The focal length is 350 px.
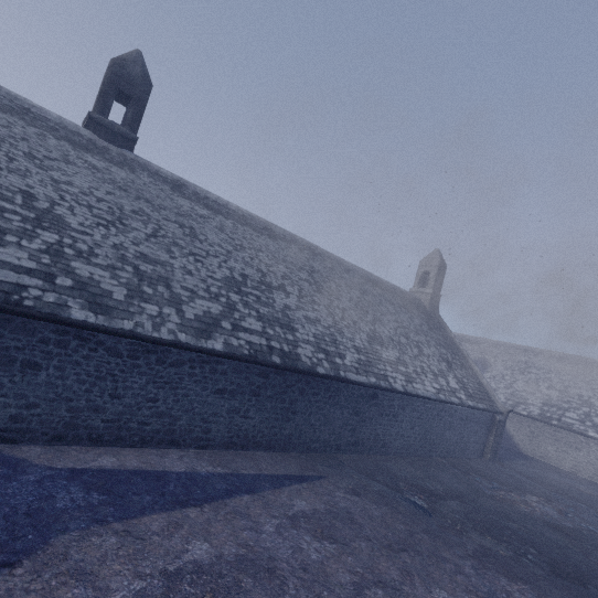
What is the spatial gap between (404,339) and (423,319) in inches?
203

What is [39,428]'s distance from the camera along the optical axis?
755 centimetres

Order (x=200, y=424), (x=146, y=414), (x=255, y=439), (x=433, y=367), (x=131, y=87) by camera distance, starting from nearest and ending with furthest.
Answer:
(x=146, y=414) < (x=200, y=424) < (x=255, y=439) < (x=131, y=87) < (x=433, y=367)

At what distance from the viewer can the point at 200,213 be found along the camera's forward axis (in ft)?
48.5

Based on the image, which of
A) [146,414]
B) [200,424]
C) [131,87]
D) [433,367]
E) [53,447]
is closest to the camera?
[53,447]

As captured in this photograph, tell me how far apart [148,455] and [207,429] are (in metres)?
1.83

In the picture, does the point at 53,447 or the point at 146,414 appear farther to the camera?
the point at 146,414

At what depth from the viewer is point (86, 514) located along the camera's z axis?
588cm

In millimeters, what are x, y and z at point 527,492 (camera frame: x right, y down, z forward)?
(10389, 8833, 16572)

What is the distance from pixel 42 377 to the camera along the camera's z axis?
7.51 metres

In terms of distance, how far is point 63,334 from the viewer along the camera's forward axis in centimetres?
767

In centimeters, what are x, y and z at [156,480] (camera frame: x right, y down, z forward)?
(-318, 404, 767)

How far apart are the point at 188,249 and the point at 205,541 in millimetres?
8931

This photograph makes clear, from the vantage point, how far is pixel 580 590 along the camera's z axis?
8786mm

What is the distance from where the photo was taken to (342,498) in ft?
32.1

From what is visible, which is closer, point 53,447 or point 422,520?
point 53,447

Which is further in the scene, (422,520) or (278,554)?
(422,520)

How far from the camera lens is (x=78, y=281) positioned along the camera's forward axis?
8.35 metres

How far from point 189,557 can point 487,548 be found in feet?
26.4

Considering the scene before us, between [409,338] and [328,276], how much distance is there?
19.6 feet

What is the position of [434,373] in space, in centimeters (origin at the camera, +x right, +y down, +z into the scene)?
(716, 398, 1916)

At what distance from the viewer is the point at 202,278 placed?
461 inches

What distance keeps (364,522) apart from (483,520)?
5.19m
